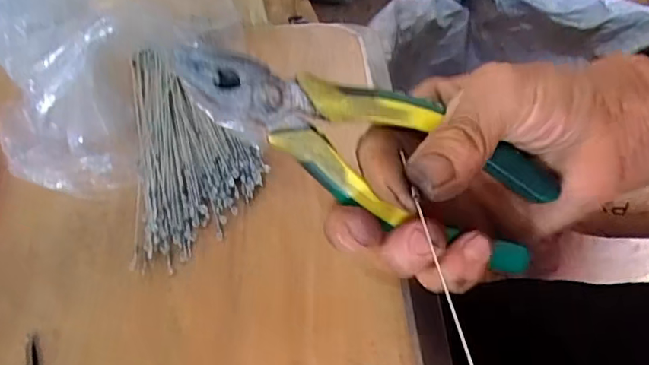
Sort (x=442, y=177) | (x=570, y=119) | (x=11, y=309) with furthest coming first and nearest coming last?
1. (x=11, y=309)
2. (x=570, y=119)
3. (x=442, y=177)

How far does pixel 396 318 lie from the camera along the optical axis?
25.7 centimetres

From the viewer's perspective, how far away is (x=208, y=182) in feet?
1.01

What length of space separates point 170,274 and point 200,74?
4.28 inches

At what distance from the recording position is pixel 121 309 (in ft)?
0.88

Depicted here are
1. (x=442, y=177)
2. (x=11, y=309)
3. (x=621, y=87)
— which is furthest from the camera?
(x=11, y=309)

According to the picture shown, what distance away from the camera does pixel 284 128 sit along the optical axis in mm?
220

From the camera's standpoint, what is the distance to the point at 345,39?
400 millimetres

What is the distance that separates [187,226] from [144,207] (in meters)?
0.03

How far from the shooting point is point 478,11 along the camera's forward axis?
664mm

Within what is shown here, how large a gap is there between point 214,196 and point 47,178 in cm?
8.7

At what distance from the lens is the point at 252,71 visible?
218mm

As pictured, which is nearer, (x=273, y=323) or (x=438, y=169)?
(x=438, y=169)

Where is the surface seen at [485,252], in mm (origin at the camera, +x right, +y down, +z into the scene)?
(62, 27, 214)

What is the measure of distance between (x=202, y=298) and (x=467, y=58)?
0.53m

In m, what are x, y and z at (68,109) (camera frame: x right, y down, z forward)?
(-0.129, -0.037, 0.294)

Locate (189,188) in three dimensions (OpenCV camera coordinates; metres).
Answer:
(-0.072, 0.003, 0.307)

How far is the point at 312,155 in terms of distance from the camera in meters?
0.22

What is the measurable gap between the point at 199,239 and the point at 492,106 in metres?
0.16

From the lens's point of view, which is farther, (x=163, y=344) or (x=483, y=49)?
(x=483, y=49)

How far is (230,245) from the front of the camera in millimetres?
289

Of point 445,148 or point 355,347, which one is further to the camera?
point 355,347

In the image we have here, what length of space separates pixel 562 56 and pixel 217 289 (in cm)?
57.3
